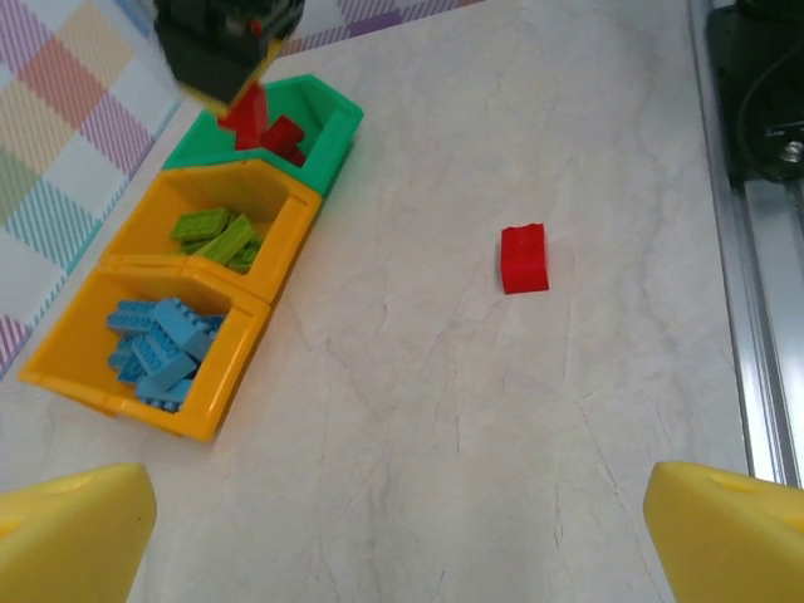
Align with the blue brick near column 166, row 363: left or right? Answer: left
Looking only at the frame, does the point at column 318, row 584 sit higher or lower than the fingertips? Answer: lower
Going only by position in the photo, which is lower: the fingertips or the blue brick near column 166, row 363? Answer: the fingertips
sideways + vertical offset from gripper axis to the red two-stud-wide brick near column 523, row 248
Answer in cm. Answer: right: 9.3 cm, then down: 4.9 cm
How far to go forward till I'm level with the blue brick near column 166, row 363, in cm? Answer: 25.9 cm
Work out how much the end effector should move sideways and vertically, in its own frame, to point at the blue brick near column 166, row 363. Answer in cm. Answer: left: 18.0 cm, then down: 14.0 cm
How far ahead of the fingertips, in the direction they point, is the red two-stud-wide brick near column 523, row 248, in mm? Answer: 271 mm
